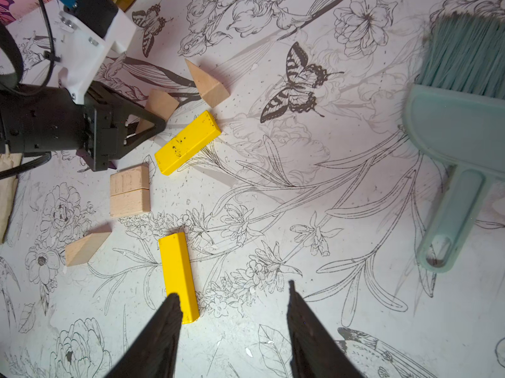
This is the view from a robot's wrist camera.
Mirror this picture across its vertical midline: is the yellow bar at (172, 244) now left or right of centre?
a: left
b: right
b: right
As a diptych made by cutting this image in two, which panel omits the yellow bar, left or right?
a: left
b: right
b: right
